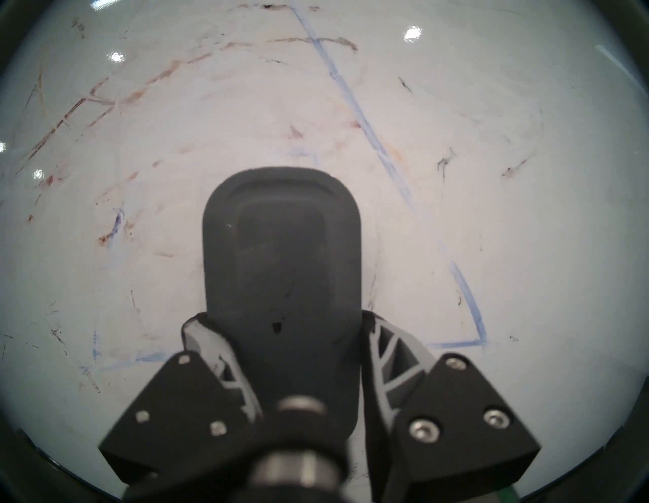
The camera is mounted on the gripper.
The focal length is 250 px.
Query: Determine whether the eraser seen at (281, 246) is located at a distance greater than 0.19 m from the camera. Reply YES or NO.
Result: NO
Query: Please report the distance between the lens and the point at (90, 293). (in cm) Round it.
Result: 9 cm
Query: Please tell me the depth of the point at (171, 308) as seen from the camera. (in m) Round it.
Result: 0.10 m
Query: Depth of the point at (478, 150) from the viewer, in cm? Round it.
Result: 11 cm
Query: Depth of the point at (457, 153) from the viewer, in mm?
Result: 107 mm
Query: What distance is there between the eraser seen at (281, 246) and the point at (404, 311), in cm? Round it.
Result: 7 cm
